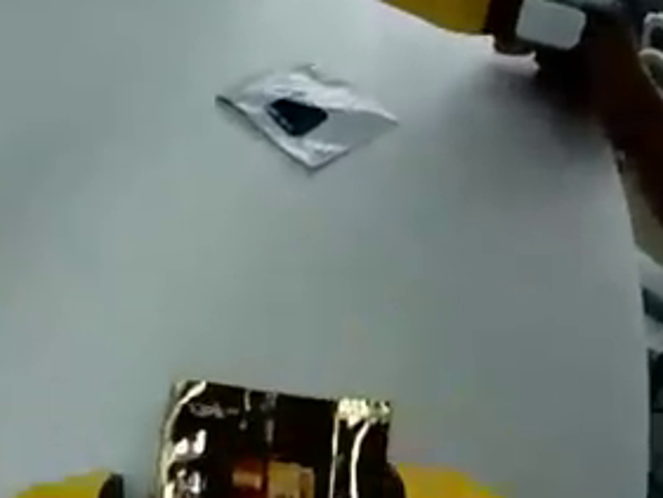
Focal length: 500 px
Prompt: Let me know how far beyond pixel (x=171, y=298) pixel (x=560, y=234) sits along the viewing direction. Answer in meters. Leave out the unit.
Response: 0.063

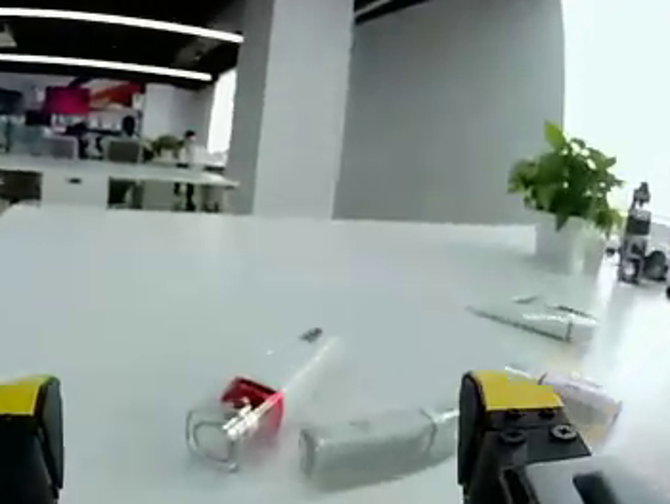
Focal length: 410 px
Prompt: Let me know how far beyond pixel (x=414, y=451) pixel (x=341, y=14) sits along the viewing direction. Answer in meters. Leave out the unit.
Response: 2.610

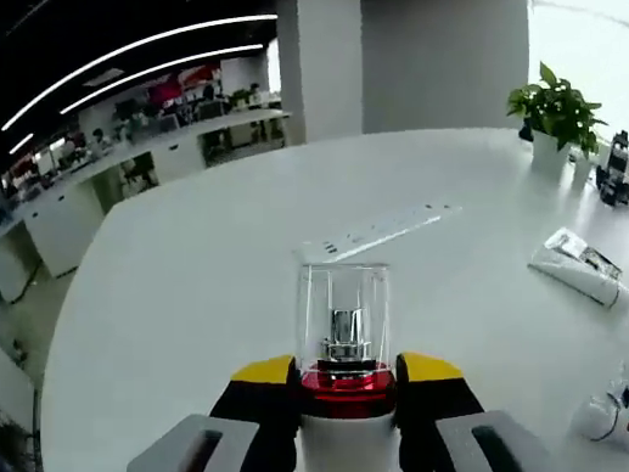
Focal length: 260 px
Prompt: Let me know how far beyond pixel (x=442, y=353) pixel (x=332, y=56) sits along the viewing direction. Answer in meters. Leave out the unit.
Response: 1.922

